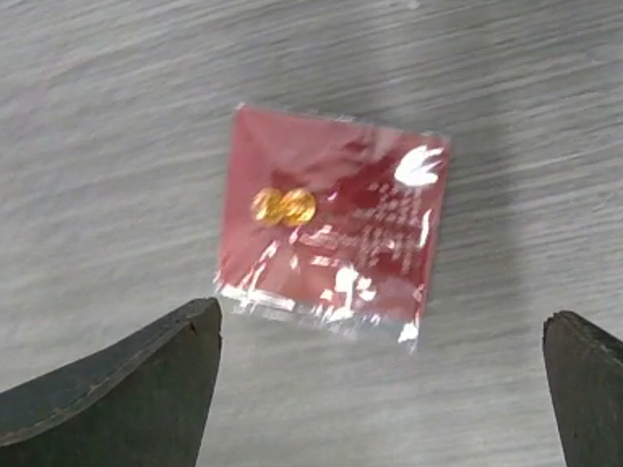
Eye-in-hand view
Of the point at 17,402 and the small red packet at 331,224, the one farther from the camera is the small red packet at 331,224.
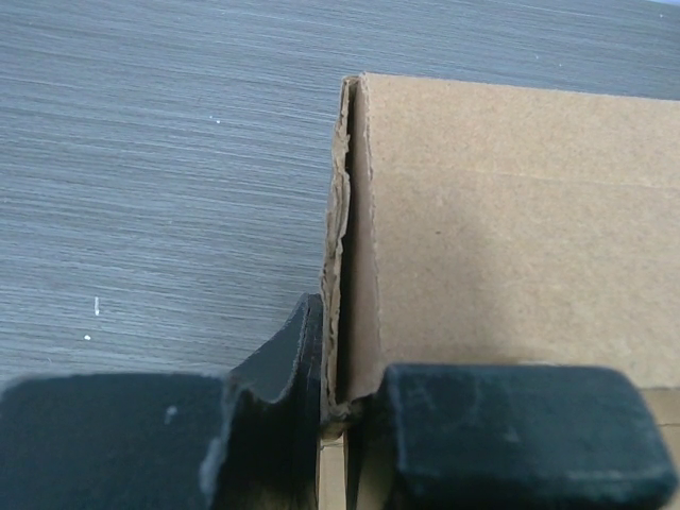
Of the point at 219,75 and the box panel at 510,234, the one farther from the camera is the point at 219,75.
